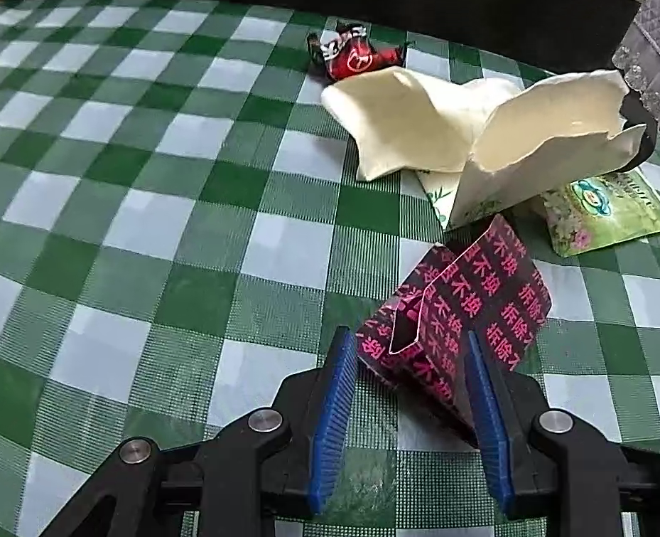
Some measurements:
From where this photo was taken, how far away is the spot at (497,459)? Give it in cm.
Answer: roughly 7.0 cm
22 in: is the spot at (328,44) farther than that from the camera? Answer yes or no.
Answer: no
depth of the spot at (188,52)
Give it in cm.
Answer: roughly 24.1 cm
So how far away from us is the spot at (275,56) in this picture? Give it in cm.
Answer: roughly 24.9 cm
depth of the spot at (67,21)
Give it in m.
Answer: roughly 0.254 m
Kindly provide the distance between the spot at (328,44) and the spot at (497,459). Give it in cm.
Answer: roughly 23.5 cm
